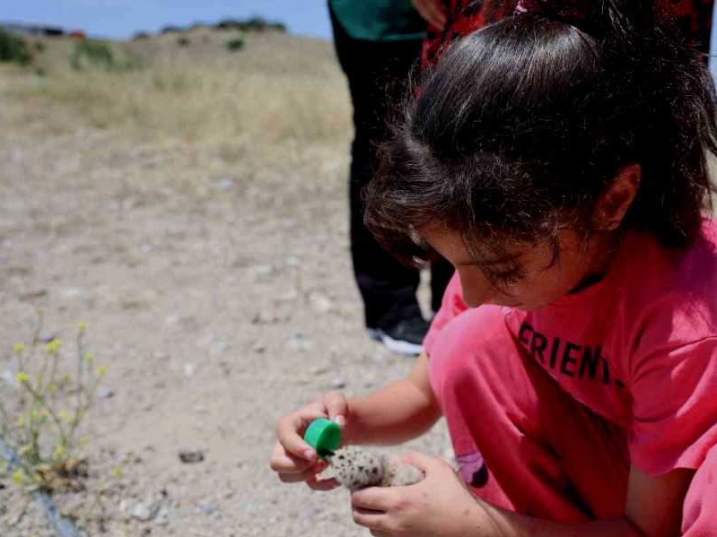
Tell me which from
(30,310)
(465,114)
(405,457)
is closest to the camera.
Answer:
(465,114)

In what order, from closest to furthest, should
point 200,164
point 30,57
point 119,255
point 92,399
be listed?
point 92,399
point 119,255
point 200,164
point 30,57

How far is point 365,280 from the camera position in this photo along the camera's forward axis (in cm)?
249

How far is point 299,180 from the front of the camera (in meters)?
4.89

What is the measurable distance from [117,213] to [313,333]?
6.44 feet

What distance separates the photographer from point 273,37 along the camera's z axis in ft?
78.2

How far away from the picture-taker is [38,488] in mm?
1684

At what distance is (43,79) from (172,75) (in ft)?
12.0

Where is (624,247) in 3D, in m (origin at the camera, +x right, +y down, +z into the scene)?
(0.38, -0.03, 1.12)

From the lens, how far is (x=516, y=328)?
1.32 metres

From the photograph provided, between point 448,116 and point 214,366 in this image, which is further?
point 214,366

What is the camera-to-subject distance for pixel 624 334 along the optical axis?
1.09 metres

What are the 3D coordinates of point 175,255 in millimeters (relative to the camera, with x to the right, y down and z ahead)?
(-774, -57, 3431)

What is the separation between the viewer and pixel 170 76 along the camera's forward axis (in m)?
9.32

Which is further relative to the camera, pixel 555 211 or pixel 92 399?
pixel 92 399

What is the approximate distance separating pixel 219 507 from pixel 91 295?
147cm

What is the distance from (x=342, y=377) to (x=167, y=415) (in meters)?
0.49

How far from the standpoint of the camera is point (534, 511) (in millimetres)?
1276

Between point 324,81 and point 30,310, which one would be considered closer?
point 30,310

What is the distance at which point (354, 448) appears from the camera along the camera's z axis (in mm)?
1217

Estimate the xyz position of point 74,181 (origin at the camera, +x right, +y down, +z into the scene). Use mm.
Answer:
(-1725, -530, 4965)

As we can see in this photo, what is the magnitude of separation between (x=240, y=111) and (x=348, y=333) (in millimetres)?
4885

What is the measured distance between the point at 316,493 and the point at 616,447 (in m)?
0.71
